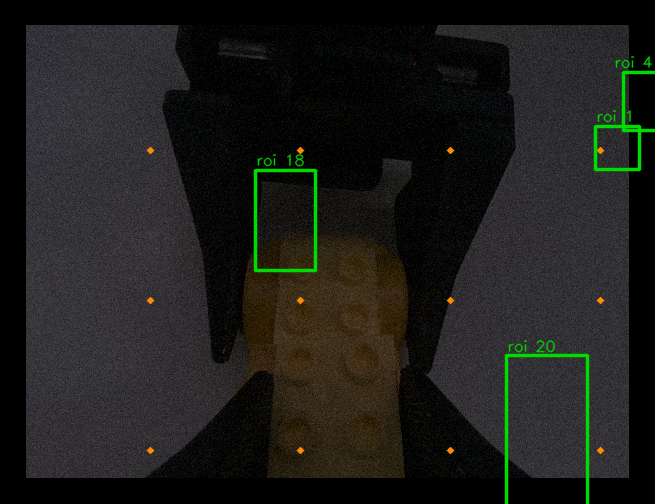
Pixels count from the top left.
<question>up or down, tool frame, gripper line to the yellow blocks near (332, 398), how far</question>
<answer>Go 0.4 cm down.</answer>
